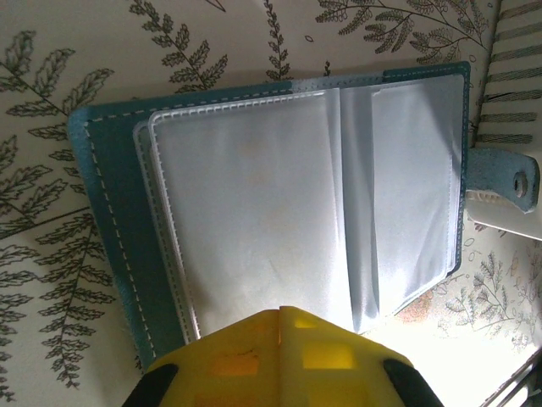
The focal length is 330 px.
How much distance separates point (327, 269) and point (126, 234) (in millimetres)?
64

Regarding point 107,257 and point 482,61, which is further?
point 482,61

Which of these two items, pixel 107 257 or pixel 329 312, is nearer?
pixel 107 257

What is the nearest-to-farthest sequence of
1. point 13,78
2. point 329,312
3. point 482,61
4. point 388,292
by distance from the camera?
point 13,78
point 329,312
point 388,292
point 482,61

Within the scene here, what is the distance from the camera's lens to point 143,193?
77 mm

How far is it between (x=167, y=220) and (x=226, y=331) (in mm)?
30

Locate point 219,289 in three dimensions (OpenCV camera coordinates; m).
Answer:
(-0.015, 0.023, 0.090)

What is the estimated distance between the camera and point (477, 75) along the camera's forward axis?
0.162 meters

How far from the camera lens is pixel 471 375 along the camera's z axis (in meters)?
0.224

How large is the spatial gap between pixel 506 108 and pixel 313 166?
0.127 meters

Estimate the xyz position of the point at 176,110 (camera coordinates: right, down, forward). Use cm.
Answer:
(-2.2, -2.1, 7.5)

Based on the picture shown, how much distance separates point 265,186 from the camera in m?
0.092

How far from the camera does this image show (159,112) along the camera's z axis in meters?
0.074

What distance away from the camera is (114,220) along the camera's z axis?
0.076 meters

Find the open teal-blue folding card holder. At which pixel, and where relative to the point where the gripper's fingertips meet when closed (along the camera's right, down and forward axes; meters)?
(255, 194), offset (-0.007, -0.037, -0.003)

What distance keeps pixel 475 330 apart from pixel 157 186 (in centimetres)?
22.8

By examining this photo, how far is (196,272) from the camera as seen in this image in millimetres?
86

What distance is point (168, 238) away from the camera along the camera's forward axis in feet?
0.266
